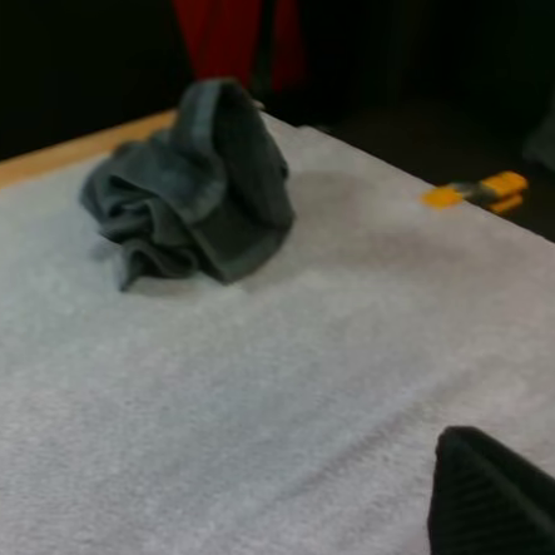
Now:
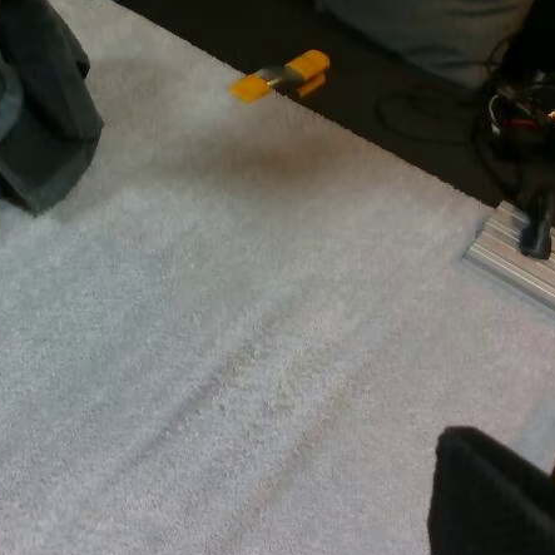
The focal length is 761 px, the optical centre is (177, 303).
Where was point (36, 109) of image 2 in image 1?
[236, 197]
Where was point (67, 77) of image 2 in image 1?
[266, 167]
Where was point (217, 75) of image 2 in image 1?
[408, 187]
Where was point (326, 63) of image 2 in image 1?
[523, 184]
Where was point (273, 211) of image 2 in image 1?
[455, 298]
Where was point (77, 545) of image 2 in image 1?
[230, 554]
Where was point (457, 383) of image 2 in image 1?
out of view
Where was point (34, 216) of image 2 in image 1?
[225, 285]
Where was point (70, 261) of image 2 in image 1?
[252, 323]
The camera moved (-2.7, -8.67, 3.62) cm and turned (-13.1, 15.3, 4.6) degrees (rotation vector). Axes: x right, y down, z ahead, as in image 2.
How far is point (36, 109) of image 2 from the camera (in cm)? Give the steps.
In image 1: (236, 197)
Lens distortion: small
Without the rotation = (236, 197) rotated by (13.1, -15.3, -4.6) degrees = (11, 10)
Shift in y = 10 - 109 = -99 px
Pixels from centre = 10 - 303 = -293 px
Depth = (focal length × move down - pixels from centre × move ahead) / shift = (761 × (-8.67) - (-293) × 3.62) / (-99) = (-6597.87 - (-1060.66)) / (-99) = -5537.21 / (-99) = 55.9 cm
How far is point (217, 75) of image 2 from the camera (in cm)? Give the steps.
In image 1: (408, 187)
Lens distortion: small
Without the rotation = (408, 187) rotated by (13.1, -15.3, -4.6) degrees = (188, -3)
Shift in y = -3 - 75 = -78 px
Pixels from centre = -3 - 303 = -306 px
Depth = (focal length × move down - pixels from centre × move ahead) / shift = (761 × (-8.67) - (-306) × 3.62) / (-78) = (-6597.87 - (-1107.72)) / (-78) = -5490.15 / (-78) = 70.4 cm
